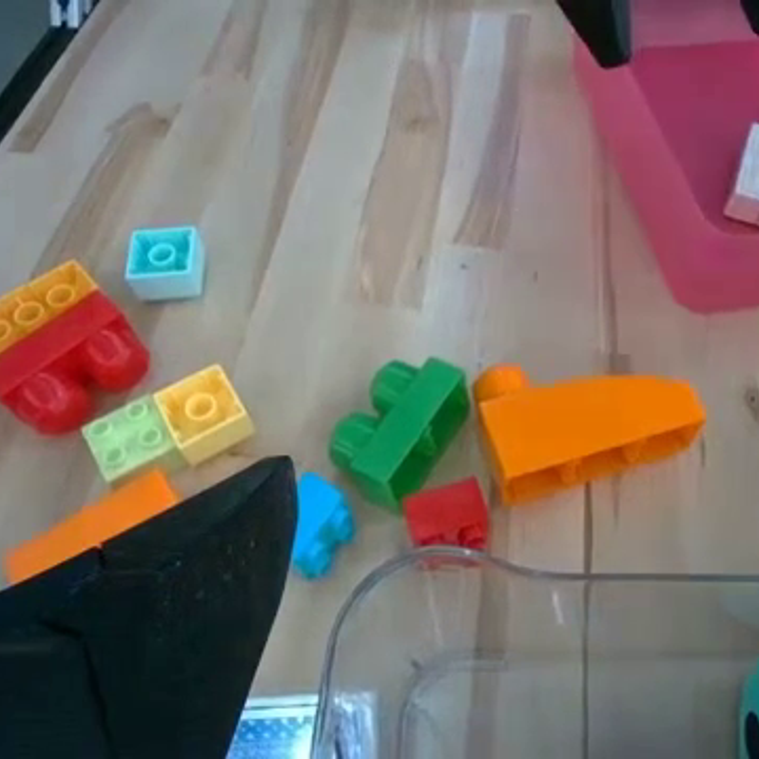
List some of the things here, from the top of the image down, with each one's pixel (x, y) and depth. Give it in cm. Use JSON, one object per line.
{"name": "light blue toy block", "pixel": [161, 264], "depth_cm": 34.8}
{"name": "yellow toy block", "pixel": [203, 414], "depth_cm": 30.6}
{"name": "green toy block", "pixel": [131, 439], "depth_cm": 29.6}
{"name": "orange toy block", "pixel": [540, 441], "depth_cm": 29.2}
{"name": "green toy block", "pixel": [388, 454], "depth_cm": 28.7}
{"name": "red toy block", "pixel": [458, 513], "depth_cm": 27.5}

